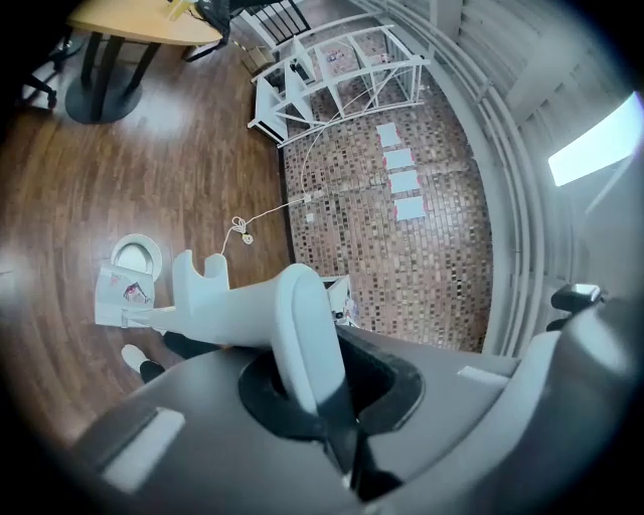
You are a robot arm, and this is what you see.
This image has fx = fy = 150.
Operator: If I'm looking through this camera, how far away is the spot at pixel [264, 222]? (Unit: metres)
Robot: 1.560m
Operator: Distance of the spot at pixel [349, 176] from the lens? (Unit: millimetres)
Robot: 1572mm
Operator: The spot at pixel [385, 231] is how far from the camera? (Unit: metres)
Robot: 1.487m
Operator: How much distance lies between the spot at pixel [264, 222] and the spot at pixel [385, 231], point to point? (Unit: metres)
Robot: 1.286m
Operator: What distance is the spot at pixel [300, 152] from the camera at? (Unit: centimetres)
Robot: 176.1cm
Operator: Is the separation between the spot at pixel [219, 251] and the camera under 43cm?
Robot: no
